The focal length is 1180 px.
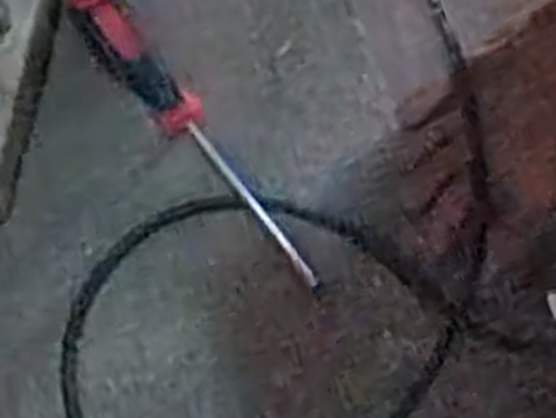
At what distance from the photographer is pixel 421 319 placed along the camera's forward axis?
0.565 meters

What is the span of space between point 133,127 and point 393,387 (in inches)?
7.36

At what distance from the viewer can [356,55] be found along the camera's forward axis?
623mm

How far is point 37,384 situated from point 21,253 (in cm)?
6.6

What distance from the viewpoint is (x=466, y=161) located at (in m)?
0.579

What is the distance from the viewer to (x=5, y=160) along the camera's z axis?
1.921 feet

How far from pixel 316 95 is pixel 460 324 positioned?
0.145 metres

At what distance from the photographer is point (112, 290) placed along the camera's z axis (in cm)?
59.6

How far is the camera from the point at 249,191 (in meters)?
0.602

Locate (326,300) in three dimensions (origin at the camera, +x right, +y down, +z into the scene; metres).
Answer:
(0.024, 0.045, 0.580)

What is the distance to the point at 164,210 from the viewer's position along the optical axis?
603 millimetres

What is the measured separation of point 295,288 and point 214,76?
12.3 cm

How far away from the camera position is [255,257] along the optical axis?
59.2 centimetres

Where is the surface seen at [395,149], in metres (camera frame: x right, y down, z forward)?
(0.060, -0.030, 0.592)

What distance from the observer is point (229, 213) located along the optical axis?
601mm

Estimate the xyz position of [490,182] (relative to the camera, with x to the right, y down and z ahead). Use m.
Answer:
(0.104, -0.013, 0.573)

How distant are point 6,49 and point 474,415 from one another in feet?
0.968

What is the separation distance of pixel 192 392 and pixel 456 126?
7.25 inches
